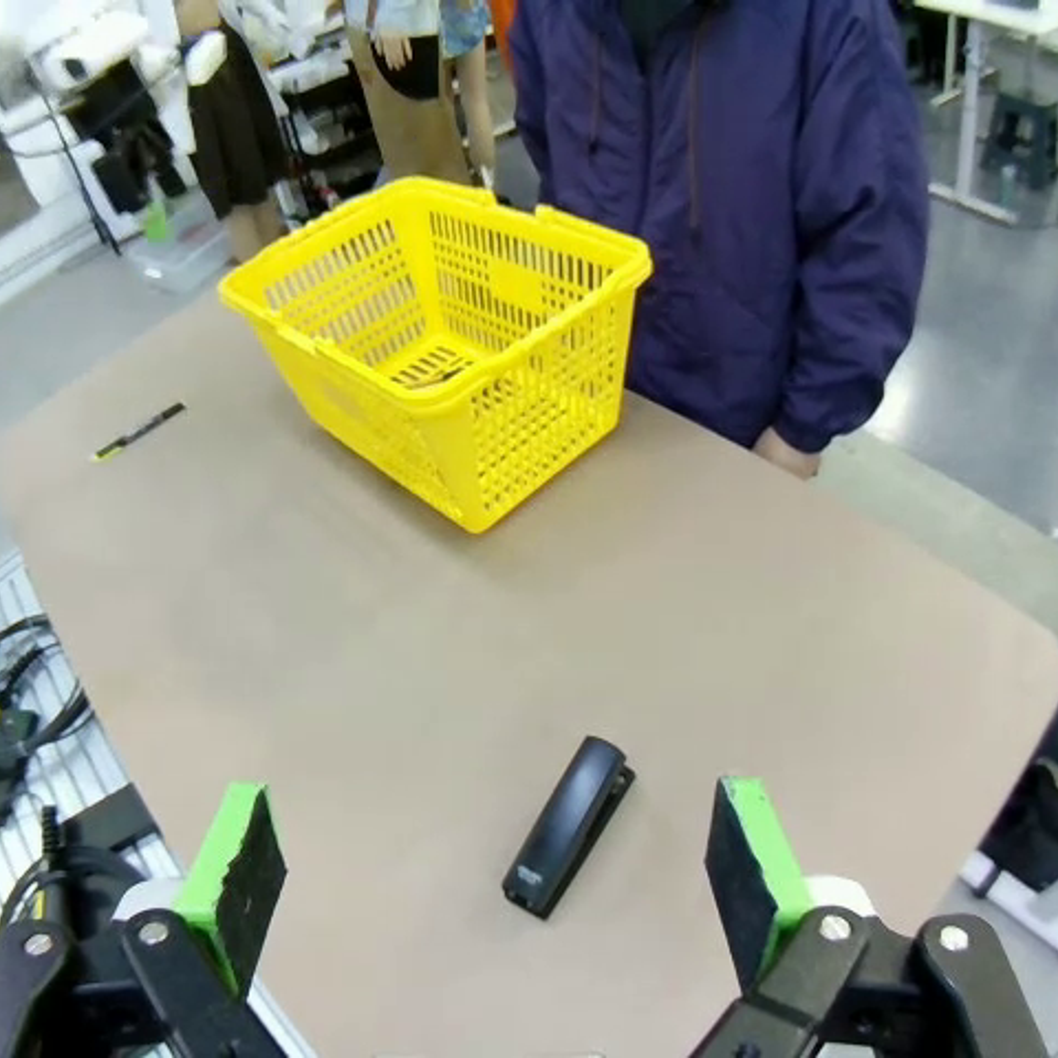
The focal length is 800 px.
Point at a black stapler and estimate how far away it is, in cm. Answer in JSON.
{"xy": [571, 823], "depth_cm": 47.0}
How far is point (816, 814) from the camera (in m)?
0.485
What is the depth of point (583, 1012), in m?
0.431
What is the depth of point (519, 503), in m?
0.719
